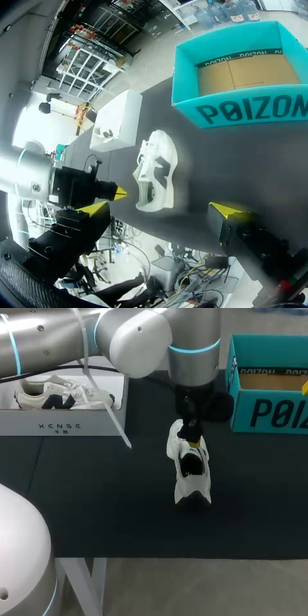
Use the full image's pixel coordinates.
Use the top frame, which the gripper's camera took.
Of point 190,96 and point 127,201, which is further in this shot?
point 127,201

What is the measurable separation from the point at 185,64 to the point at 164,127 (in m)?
0.267

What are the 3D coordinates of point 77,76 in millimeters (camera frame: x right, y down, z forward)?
(-2303, -2280, 3070)

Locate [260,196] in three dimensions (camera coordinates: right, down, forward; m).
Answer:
(0.272, 0.110, 0.255)

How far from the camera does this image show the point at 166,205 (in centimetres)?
42.7

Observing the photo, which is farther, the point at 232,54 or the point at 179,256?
the point at 179,256

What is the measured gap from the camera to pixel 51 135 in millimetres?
3518

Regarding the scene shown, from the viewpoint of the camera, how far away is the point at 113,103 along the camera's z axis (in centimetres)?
74.8

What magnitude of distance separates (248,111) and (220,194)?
23.5 centimetres

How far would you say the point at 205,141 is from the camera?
406 millimetres

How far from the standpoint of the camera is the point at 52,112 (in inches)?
137.82

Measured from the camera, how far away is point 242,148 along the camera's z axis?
319 mm

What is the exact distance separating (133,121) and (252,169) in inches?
21.10

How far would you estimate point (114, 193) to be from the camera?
32.3 cm

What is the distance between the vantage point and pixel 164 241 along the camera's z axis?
4.083ft

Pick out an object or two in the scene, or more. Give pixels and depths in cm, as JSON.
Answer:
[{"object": "shoe", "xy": [155, 169], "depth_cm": 41.1}]

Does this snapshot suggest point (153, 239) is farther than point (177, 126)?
Yes

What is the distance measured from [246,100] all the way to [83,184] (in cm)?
39.6
